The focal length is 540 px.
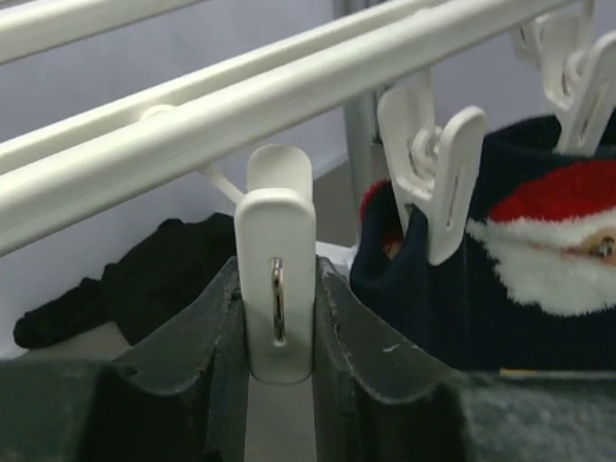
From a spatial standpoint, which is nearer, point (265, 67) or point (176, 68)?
point (265, 67)

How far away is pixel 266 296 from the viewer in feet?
0.357

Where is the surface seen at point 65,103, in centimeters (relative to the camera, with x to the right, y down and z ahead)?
(-27.4, -14.4, 58.8)

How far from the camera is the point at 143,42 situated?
614mm

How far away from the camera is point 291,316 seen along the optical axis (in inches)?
4.35

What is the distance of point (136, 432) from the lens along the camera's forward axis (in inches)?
1.26

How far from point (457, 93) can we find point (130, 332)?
54.3 cm

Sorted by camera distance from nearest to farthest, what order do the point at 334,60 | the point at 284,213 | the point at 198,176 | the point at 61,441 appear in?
1. the point at 61,441
2. the point at 284,213
3. the point at 334,60
4. the point at 198,176

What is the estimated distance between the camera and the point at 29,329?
0.647 metres

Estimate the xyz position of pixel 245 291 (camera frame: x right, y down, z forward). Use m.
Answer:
(-0.013, 0.012, 0.111)

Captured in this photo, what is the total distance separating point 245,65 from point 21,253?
61.8 centimetres

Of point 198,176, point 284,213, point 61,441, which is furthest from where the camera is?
point 198,176

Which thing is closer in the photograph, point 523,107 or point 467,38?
point 467,38

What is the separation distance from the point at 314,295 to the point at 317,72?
0.050m

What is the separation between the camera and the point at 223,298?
11.1cm

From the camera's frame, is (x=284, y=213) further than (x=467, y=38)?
No

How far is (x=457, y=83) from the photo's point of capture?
759 millimetres

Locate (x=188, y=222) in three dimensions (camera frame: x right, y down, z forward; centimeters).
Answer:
(-17.2, -1.3, 77.3)

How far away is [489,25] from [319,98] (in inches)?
2.27

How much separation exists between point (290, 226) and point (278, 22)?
68.6 cm

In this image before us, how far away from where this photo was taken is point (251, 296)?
110mm

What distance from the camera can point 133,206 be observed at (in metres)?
0.705

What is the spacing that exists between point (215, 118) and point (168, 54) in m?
0.585
